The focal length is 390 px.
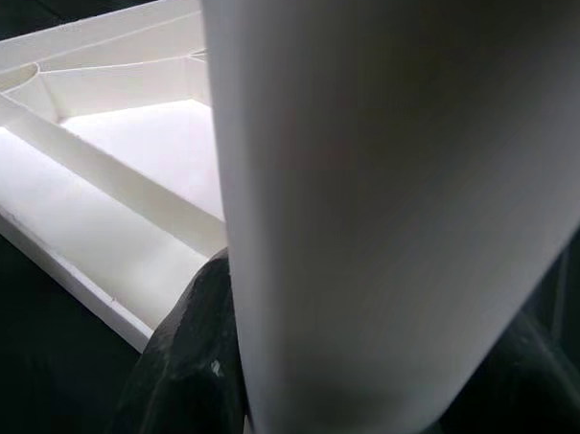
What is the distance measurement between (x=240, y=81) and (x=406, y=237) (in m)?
0.031

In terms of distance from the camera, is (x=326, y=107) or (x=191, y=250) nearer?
(x=326, y=107)

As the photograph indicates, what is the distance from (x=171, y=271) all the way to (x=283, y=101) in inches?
5.17

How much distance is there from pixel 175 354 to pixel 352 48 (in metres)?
0.049

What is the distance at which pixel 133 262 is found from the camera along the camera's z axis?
167 mm

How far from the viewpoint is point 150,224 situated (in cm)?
18.5

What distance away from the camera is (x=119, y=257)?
6.64 inches

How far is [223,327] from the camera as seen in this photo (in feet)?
0.203

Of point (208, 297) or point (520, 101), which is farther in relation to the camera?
point (208, 297)

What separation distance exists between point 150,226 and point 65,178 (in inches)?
2.45

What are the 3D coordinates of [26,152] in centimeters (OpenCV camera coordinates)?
(-14.8, -3.6, 21.9)

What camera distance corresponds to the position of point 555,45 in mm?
41

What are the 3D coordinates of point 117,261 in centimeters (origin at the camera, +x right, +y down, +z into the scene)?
(-7.4, 1.9, 16.7)

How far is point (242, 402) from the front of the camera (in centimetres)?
6.4

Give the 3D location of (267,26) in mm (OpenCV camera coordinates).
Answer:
(-3, -23, 46)

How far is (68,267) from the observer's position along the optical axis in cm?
14.3

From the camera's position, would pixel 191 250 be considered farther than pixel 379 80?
Yes

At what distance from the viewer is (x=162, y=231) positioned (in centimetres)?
18.3

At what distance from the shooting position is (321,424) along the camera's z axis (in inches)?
2.42

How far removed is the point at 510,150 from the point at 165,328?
0.058 metres

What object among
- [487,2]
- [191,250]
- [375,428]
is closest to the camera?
[487,2]

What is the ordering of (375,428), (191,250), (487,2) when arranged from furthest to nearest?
1. (191,250)
2. (375,428)
3. (487,2)

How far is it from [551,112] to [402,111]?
0.057 feet
